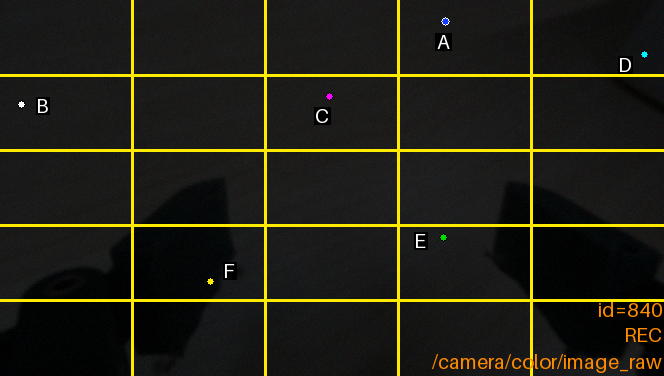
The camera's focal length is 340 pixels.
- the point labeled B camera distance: 18.0 cm
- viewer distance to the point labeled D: 19.2 cm
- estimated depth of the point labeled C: 19.3 cm
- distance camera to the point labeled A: 25.5 cm
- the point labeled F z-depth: 8.6 cm
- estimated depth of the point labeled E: 13.8 cm
